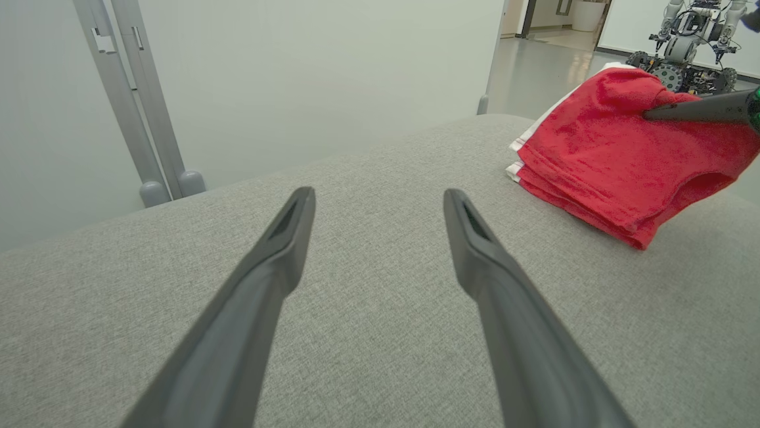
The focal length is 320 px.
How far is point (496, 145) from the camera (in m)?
0.47
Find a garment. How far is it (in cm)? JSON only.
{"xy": [612, 145], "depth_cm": 30.7}
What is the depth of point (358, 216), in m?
0.31
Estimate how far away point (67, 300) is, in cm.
21.5
